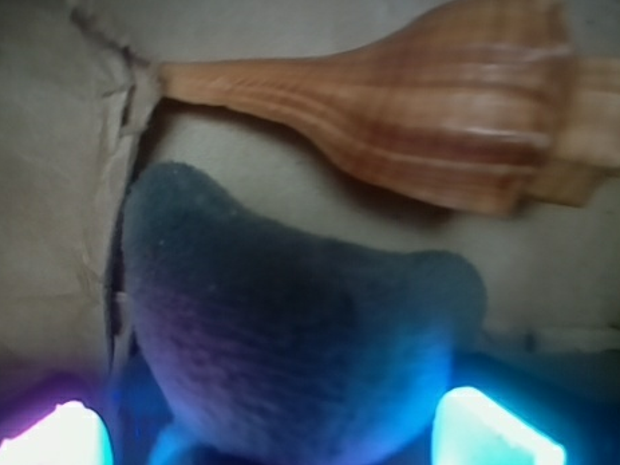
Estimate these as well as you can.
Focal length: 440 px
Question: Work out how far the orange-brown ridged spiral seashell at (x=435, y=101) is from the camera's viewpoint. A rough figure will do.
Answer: 56 millimeters

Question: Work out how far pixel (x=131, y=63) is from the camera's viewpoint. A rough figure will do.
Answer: 68 millimeters

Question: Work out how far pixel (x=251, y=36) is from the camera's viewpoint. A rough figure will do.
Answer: 75 millimeters

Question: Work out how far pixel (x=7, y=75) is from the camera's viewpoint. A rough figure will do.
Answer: 67 millimeters

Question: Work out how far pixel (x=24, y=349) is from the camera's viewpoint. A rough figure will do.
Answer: 72 millimeters

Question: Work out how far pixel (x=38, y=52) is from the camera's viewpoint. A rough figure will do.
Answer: 67 millimeters

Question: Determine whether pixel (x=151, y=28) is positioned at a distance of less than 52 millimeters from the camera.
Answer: no

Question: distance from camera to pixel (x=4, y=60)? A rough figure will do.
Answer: 67 millimeters

